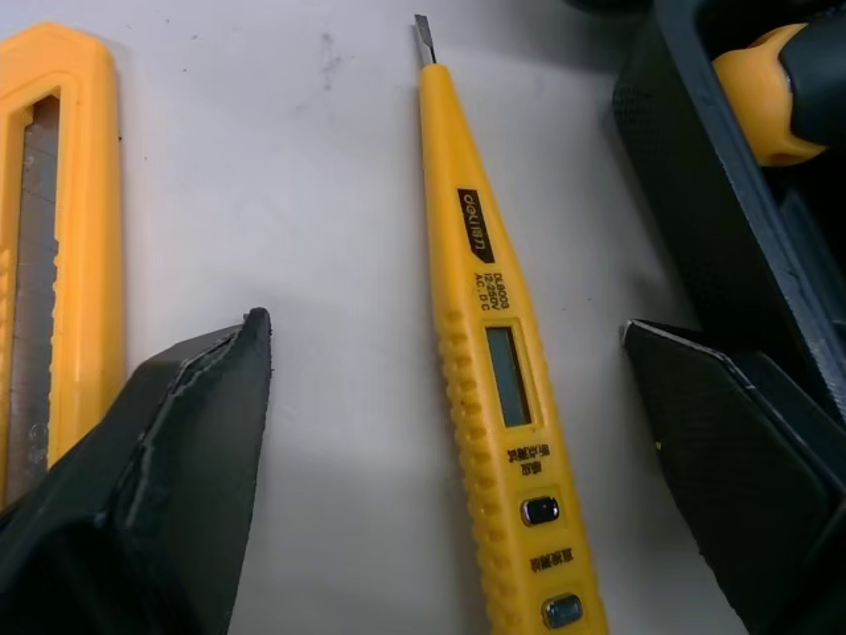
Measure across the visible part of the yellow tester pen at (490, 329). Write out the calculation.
True size ≈ 1.7 cm
Edges: (439, 341), (534, 320)
Size in pixels = √((534 - 439)² + (341 - 320)²) = 97 px
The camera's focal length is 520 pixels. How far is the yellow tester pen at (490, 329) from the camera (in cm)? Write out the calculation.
Depth = focal length · true size / size in pixels = 520 · 1.7 / 97 = 9.1 cm
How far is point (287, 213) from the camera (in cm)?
11.0
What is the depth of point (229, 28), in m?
0.12
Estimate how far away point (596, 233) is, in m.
0.11
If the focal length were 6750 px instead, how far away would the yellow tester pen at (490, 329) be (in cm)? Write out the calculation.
Depth = focal length · true size / size in pixels = 6750 · 1.7 / 97 = 118.3 cm
